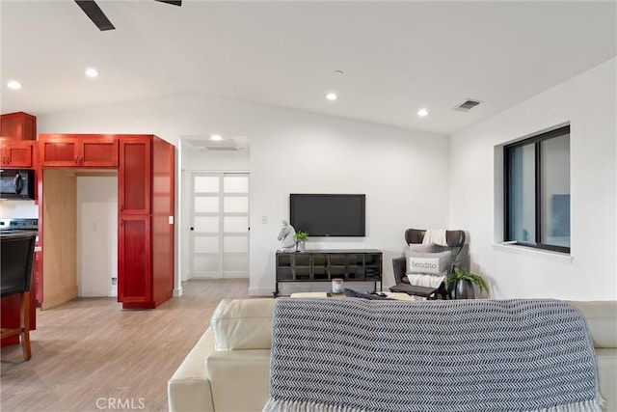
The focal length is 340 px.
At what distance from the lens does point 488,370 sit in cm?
127

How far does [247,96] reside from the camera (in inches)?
189

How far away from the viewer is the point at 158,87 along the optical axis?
14.9 feet

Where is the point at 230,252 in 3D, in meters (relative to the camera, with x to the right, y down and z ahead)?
(-1.46, 0.87, 6.43)

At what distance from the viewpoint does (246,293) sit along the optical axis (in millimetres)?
5148

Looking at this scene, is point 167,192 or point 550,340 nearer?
point 550,340

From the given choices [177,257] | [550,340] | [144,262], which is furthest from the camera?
[177,257]

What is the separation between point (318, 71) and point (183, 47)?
4.45 ft

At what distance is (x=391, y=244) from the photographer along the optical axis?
16.8 feet

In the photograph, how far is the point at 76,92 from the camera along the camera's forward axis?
4.32 metres

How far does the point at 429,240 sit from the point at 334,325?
12.1 ft

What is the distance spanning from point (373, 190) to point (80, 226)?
13.8ft

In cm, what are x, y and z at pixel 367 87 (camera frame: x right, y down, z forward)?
(65, -129, 374)

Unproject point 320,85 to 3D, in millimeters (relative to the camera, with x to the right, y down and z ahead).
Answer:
(137, -1373, 3904)

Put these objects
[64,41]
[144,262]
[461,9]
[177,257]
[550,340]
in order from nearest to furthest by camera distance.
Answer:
[550,340], [461,9], [64,41], [144,262], [177,257]

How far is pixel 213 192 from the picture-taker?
6363 millimetres

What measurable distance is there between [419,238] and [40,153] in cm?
499

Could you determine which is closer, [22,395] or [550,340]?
[550,340]

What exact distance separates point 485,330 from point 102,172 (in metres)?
4.99

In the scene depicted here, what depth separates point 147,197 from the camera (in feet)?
13.9

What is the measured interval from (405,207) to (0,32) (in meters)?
4.91

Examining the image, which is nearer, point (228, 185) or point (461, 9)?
point (461, 9)

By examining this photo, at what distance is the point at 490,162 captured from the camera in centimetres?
408
